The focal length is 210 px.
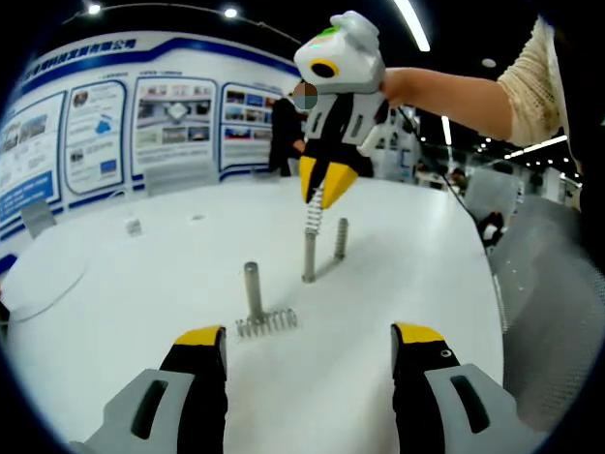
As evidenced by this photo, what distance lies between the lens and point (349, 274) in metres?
0.249

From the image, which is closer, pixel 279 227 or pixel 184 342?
pixel 184 342

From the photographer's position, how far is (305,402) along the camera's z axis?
0.314 feet

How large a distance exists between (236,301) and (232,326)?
0.036 m

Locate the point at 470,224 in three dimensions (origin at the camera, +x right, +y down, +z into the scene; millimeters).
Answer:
(531, -13, 489)

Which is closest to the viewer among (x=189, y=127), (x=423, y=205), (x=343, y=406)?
(x=343, y=406)

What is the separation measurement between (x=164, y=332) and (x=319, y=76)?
27.6 cm

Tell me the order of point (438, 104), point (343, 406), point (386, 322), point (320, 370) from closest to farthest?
point (343, 406) → point (320, 370) → point (386, 322) → point (438, 104)

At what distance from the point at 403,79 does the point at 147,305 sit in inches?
15.20

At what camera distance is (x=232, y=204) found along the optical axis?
595mm

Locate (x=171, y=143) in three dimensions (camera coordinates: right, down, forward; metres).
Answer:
(-1.306, -0.839, 1.633)

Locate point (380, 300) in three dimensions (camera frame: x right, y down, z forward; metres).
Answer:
(0.083, 0.078, 0.198)

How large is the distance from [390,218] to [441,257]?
0.229m

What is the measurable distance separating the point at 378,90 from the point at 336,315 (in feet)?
0.727

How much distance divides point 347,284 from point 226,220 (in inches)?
12.66

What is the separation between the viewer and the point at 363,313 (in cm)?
18.1

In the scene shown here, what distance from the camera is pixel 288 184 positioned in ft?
3.424

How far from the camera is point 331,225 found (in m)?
0.432

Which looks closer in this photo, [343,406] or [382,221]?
[343,406]

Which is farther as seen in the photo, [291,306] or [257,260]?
[257,260]

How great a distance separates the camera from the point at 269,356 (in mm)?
132

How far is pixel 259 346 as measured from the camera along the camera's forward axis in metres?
0.142

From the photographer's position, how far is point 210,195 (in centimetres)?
75.4
